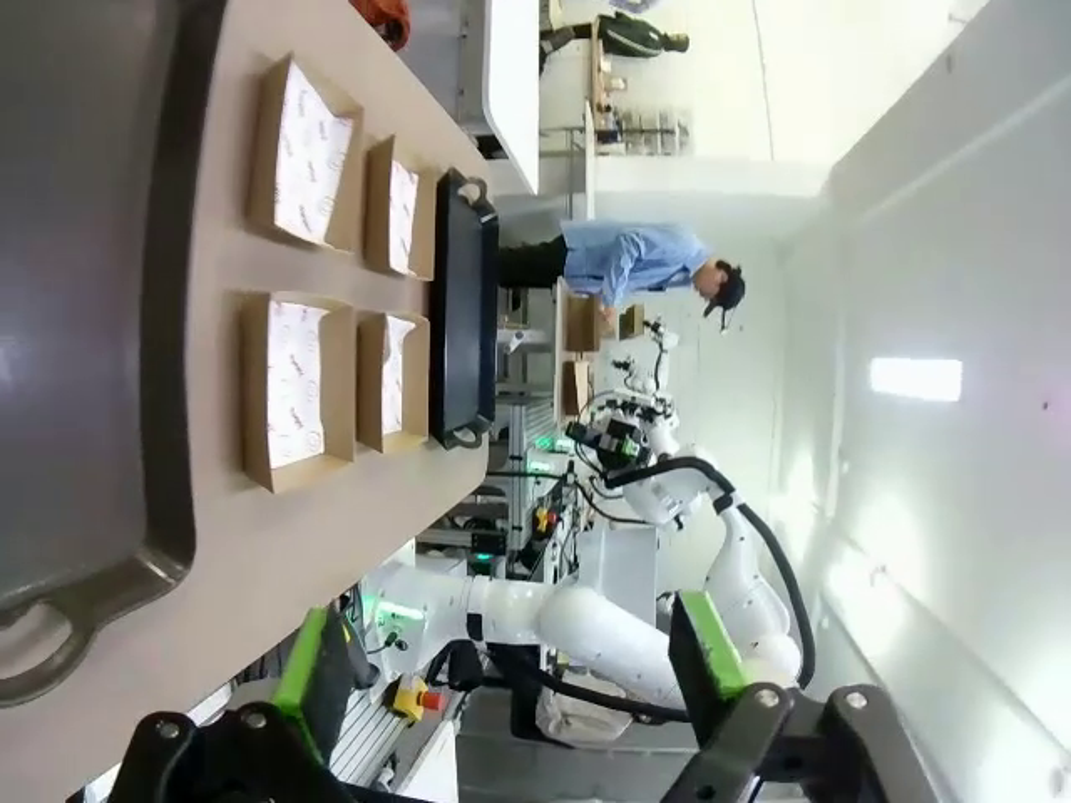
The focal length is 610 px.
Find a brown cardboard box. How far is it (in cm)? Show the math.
Pixel: (340, 322)
Opposite edges: (296, 486), (299, 293)
Apparent span = √((299 - 296)² + (486 - 293)²) = 193 px
True span ≈ 15.7 cm
Depth = focal length × true span / apparent span = 610 × 15.7 / 193 = 49.6 cm
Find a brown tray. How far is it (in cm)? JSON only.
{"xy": [102, 141], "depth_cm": 25.0}
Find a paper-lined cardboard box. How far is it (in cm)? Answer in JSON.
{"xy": [298, 375], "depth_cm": 49.0}
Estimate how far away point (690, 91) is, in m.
4.286
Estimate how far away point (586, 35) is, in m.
4.455
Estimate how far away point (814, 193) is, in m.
4.005
